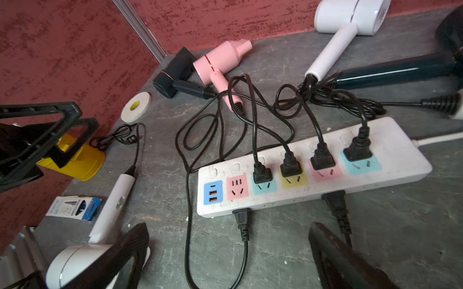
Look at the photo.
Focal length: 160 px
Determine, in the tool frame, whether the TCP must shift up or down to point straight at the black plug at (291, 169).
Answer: down
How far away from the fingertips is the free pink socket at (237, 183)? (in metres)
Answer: 0.164 m
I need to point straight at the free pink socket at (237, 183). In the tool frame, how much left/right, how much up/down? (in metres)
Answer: right 0.012 m; down 0.082 m
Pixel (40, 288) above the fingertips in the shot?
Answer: no
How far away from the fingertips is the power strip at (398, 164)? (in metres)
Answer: 0.222 m
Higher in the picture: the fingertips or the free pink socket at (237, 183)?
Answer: the free pink socket at (237, 183)
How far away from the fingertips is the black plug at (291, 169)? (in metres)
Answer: 0.152 m
